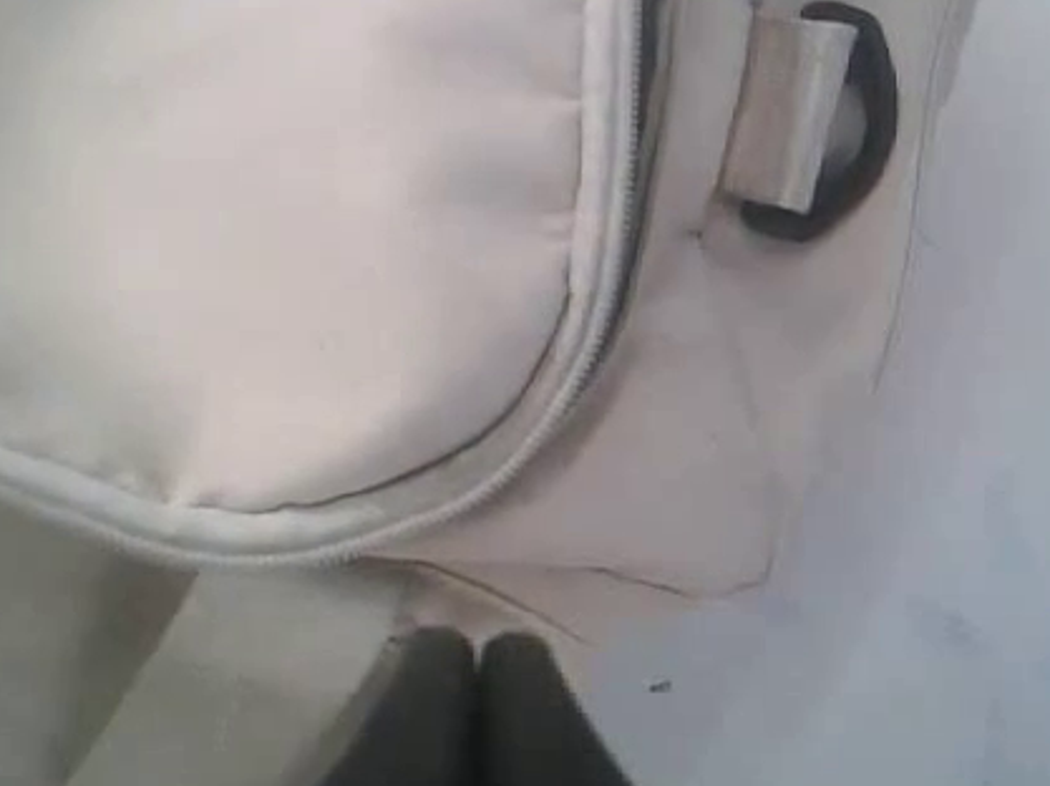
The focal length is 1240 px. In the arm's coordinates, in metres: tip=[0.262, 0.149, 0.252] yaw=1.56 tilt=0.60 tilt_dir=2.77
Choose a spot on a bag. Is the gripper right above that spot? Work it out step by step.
Bag: pixel (232, 263)
Going straight down, the gripper lands at: (306, 686)
Error right in the image ≈ -0.020 m
Error up in the image ≈ 0.078 m
Image right, in the arm's axes = (cos(yaw), sin(yaw)) = (cos(1.56), sin(1.56)) = (0.011, 1.000)
Image up, in the arm's axes = (-sin(yaw), cos(yaw)) = (-1.000, 0.011)
Move = error right × image right + error up × image up = -0.020 × (0.011, 1.000) + 0.078 × (-1.000, 0.011) = (-0.078, -0.019) m
New position = tip + move = (0.262, 0.149) + (-0.078, -0.019) = (0.184, 0.130) m
Length of the move = √((-0.078)² + (-0.019)²) = 0.080 m
Lined up (within 0.02 m)? 0.080 ≥ 0.02, so no
